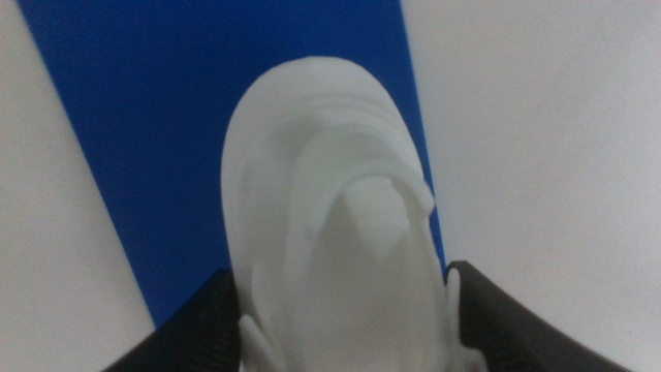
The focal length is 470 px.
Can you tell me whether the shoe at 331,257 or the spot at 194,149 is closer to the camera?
The shoe at 331,257.
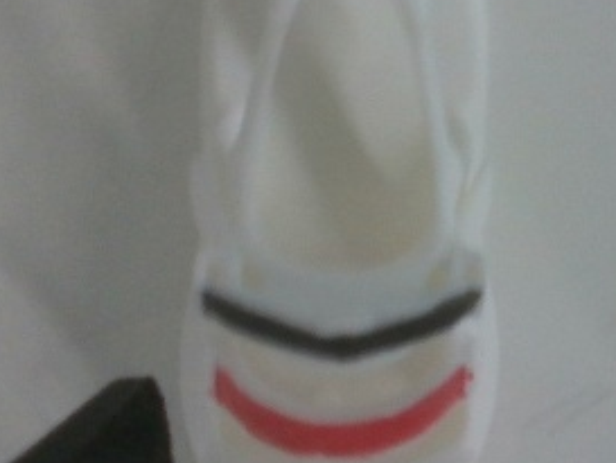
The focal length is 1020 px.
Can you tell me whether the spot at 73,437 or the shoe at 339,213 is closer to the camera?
The spot at 73,437.
